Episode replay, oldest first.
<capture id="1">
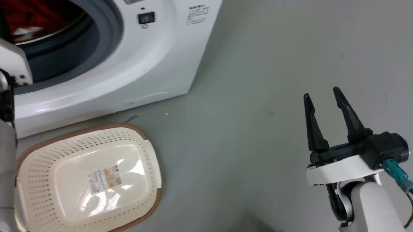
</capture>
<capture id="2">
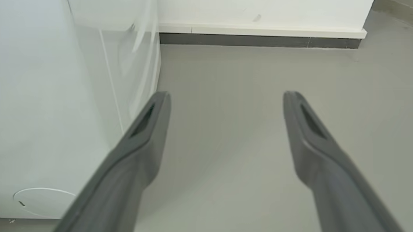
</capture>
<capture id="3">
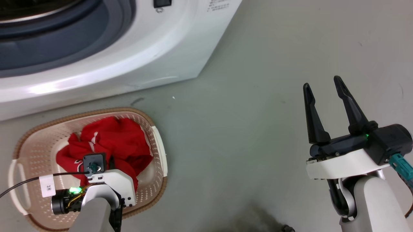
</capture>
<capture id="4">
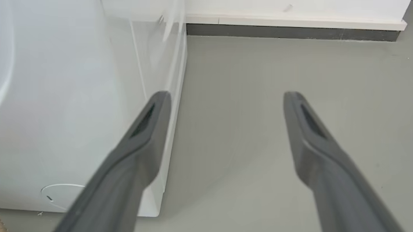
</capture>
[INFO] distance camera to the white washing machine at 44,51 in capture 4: 246 millimeters
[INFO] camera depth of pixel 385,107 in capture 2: 767 millimeters
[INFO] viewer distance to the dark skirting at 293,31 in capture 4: 879 millimeters
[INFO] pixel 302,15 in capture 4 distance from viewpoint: 834 millimeters
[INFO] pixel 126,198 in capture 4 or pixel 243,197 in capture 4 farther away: pixel 243,197 in capture 4
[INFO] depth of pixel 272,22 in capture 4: 844 millimeters
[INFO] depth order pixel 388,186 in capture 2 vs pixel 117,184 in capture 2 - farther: pixel 388,186 in capture 2
